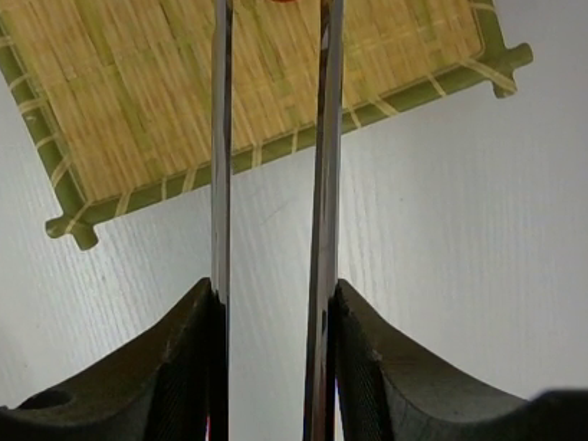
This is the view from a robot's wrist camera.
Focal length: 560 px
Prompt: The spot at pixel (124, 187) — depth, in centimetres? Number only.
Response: 25.8

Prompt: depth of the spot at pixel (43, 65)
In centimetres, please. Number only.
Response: 24.7

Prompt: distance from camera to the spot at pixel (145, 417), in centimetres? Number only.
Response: 7.2

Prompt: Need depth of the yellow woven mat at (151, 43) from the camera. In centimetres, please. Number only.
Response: 25.0

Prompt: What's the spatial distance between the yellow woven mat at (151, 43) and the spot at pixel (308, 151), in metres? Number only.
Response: 0.087

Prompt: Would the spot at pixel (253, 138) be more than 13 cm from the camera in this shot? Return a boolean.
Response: True

